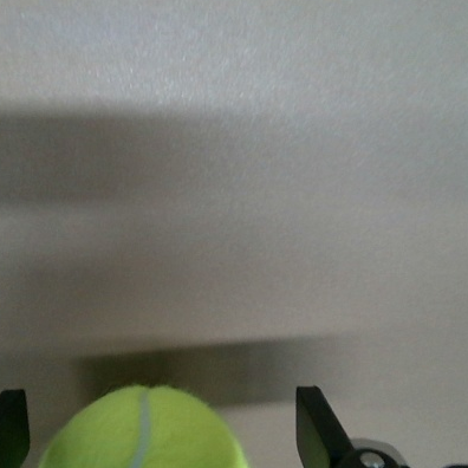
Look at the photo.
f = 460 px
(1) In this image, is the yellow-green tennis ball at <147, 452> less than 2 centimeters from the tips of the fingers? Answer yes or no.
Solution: No
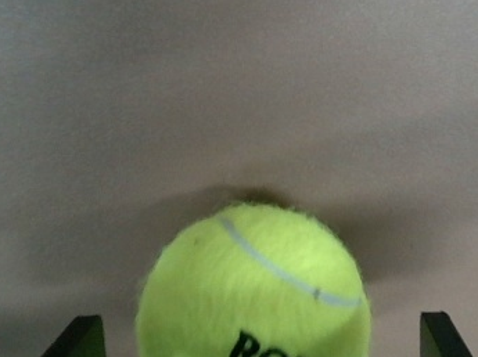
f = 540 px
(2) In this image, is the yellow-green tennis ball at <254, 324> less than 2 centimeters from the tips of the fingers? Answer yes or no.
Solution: No
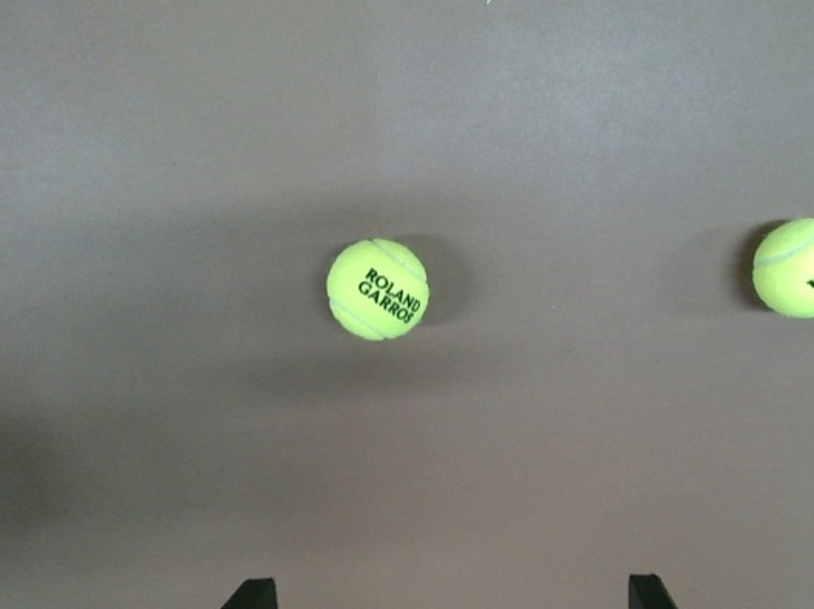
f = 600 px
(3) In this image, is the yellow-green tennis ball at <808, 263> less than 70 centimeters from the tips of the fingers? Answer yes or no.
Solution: Yes
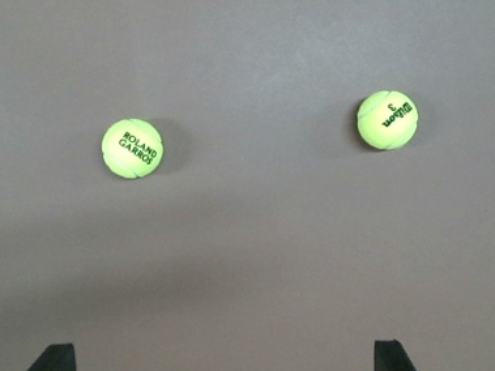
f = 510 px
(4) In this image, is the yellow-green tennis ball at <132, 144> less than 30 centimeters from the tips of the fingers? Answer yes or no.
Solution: No
